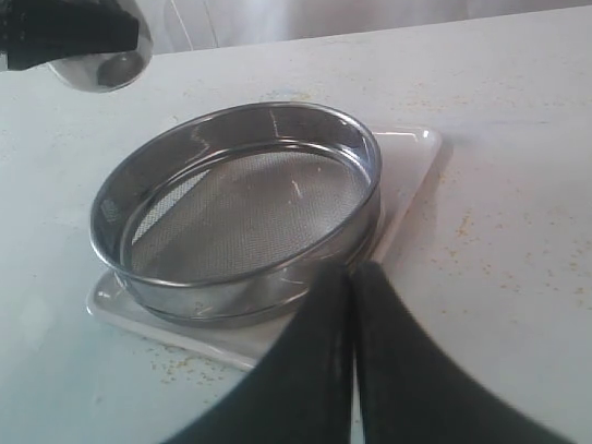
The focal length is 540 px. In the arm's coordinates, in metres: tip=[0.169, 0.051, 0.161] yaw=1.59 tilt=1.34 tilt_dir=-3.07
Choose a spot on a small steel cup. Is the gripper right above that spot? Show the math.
Small steel cup: pixel (104, 72)
Where the gripper would land: below the image
Offset right in the image ≈ -0.132 m
Offset up in the image ≈ 0.192 m
Image right, in the arm's axes = (cos(yaw), sin(yaw)) = (cos(1.59), sin(1.59)) = (-0.019, 1.000)
Image up, in the arm's axes = (-sin(yaw), cos(yaw)) = (-1.000, -0.019)
Move = offset right · image right + offset up · image up = -0.132 · (-0.019, 1.000) + 0.192 · (-1.000, -0.019) = (-0.189, -0.136) m
New position = tip + move = (0.169, 0.051) + (-0.189, -0.136) = (-0.020, -0.085) m
Length of the move = √((-0.189)² + (-0.136)²) = 0.233 m
Lined up (within 0.02 m)? 0.233 ≥ 0.02, so no
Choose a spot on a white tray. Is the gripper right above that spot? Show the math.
White tray: pixel (409, 148)
Where the gripper would land: below the image
Offset right in the image ≈ 0.031 m
Offset up in the image ≈ 0.310 m
Image right, in the arm's axes = (cos(yaw), sin(yaw)) = (cos(1.59), sin(1.59)) = (-0.019, 1.000)
Image up, in the arm's axes = (-sin(yaw), cos(yaw)) = (-1.000, -0.019)
Move = offset right · image right + offset up · image up = 0.031 · (-0.019, 1.000) + 0.310 · (-1.000, -0.019) = (-0.311, 0.025) m
New position = tip + move = (0.169, 0.051) + (-0.311, 0.025) = (-0.142, 0.076) m
Length of the move = √((-0.311)² + 0.025²) = 0.312 m
Lined up (within 0.02 m)? 0.312 ≥ 0.02, so no
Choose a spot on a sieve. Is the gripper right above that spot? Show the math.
Sieve: pixel (217, 223)
Where the gripper would land: below the image
Offset right in the image ≈ -0.128 m
Offset up in the image ≈ 0.245 m
Image right, in the arm's axes = (cos(yaw), sin(yaw)) = (cos(1.59), sin(1.59)) = (-0.019, 1.000)
Image up, in the arm's axes = (-sin(yaw), cos(yaw)) = (-1.000, -0.019)
Move = offset right · image right + offset up · image up = -0.128 · (-0.019, 1.000) + 0.245 · (-1.000, -0.019) = (-0.243, -0.133) m
New position = tip + move = (0.169, 0.051) + (-0.243, -0.133) = (-0.074, -0.082) m
Length of the move = √((-0.243)² + (-0.133)²) = 0.277 m
Lined up (within 0.02 m)? 0.277 ≥ 0.02, so no
